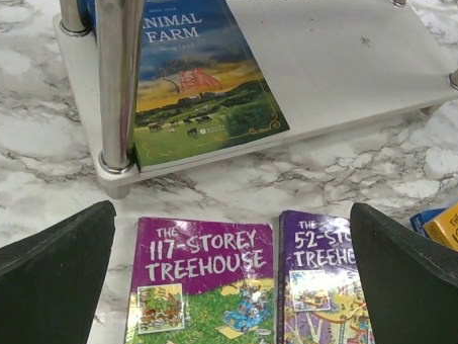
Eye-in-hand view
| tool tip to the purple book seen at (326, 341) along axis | 0.027 m |
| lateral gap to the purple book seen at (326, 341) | 0.078 m right |
